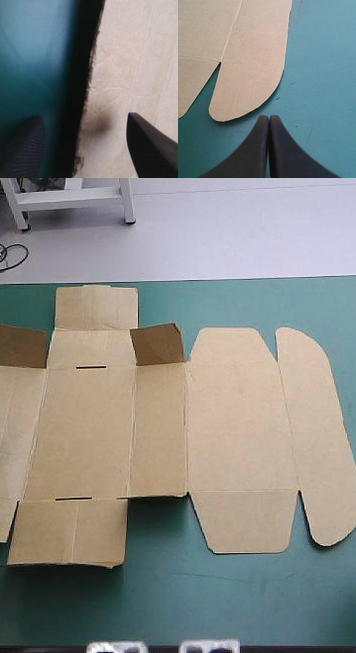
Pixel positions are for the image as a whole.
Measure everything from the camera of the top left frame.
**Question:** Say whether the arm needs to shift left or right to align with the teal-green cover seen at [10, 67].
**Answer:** left

